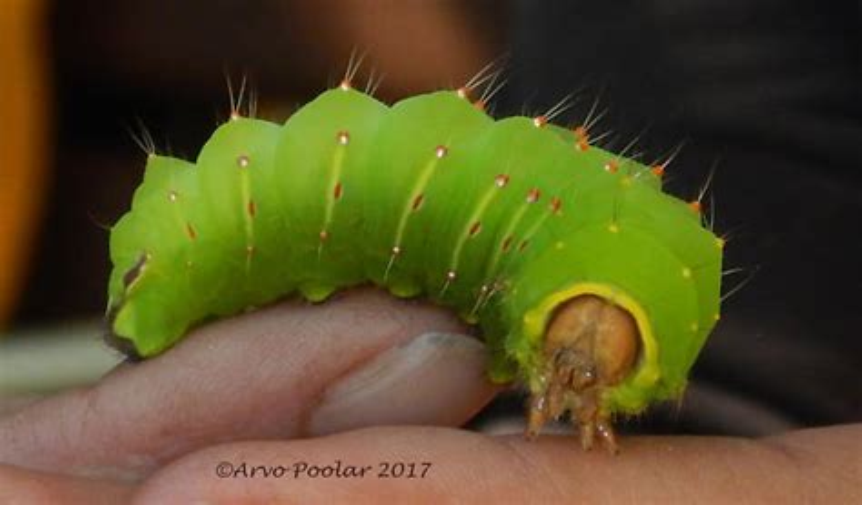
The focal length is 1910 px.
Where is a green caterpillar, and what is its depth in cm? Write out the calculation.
Pixel: (437, 238)
Opposite edges: (137, 195), (715, 282)
Span in pixels = sqrt((715 - 137)^2 + (282 - 195)^2) = 585 px
True span: about 4.9 cm
Depth = focal length * true span / span in pixels = 1910 * 4.9 / 585 = 16.0 cm
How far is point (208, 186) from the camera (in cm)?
16.5
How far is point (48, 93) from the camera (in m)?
0.214
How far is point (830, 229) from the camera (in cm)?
19.9
